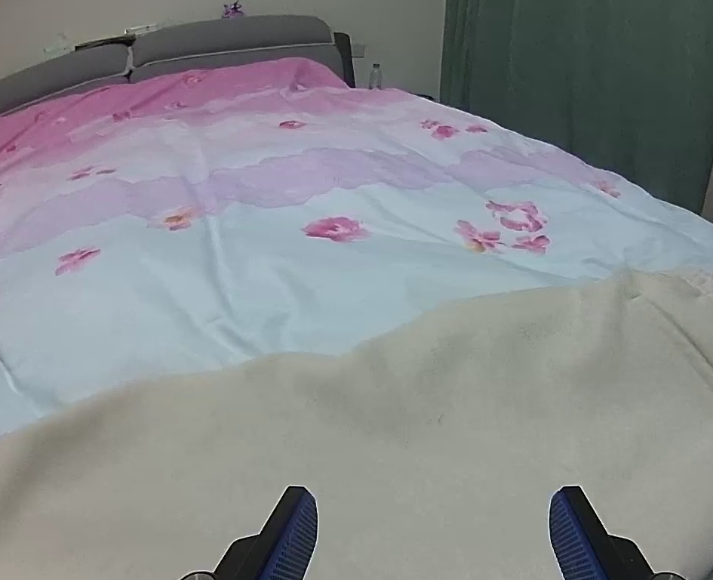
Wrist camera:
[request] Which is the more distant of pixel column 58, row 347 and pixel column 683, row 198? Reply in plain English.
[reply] In terms of distance to the camera, between pixel column 58, row 347 and pixel column 683, row 198 the larger belongs to pixel column 683, row 198.
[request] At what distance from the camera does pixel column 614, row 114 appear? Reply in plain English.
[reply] The distance between the lens and pixel column 614, row 114 is 1.44 m.
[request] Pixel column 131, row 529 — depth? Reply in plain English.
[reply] The distance between the lens and pixel column 131, row 529 is 0.17 m.
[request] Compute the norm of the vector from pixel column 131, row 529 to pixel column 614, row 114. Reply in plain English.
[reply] The straight-line distance between pixel column 131, row 529 and pixel column 614, row 114 is 1.80 m.
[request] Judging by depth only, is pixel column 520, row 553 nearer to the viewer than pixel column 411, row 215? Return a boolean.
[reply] True
